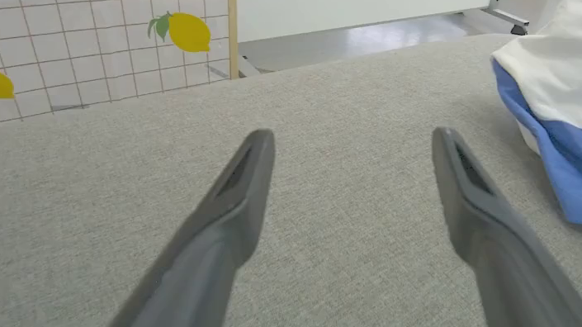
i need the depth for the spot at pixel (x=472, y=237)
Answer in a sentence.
It's 78 millimeters away.
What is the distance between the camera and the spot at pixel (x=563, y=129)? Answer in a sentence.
It's roughly 260 millimeters from the lens.
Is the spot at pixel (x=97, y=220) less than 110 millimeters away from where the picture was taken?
No.
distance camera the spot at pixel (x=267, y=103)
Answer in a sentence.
It's about 336 millimeters away.
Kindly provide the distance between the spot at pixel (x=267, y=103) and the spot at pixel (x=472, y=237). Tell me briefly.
approx 271 millimeters
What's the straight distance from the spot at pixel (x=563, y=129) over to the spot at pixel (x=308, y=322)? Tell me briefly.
Around 216 millimeters, point to point.
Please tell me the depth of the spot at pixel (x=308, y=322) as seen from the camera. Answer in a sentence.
That's 188 millimeters.
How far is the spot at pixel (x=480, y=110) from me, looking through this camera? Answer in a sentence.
The camera is 343 millimeters from the spot at pixel (x=480, y=110).
